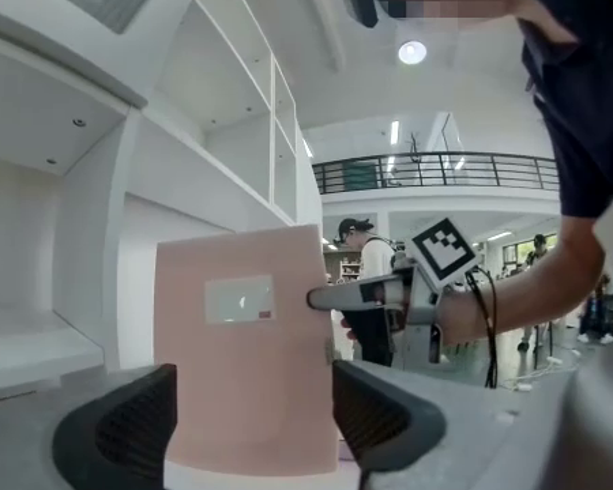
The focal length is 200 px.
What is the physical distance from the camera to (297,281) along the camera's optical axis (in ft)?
0.841

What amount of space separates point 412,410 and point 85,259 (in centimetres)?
26.0

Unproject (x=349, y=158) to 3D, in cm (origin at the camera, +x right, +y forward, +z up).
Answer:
(109.3, 501.4, 210.8)

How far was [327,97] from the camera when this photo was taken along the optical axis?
4261mm

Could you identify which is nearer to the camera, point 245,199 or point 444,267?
point 444,267

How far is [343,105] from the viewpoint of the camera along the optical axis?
4333 mm

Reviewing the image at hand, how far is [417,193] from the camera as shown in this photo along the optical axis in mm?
4101

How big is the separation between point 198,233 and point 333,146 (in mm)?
5132

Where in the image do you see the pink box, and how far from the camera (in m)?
[239,360], 0.226 m

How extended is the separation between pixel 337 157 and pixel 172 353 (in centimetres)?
548.3

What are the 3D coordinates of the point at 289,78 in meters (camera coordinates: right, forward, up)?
(-0.191, 3.978, 3.705)

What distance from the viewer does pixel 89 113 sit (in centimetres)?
11.5

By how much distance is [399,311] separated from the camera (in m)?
0.220

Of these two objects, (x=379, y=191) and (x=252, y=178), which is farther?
(x=379, y=191)

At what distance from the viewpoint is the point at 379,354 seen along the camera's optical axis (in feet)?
0.758

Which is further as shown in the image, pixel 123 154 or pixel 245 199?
pixel 245 199

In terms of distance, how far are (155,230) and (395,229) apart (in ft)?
15.479

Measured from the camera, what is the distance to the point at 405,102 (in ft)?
13.632
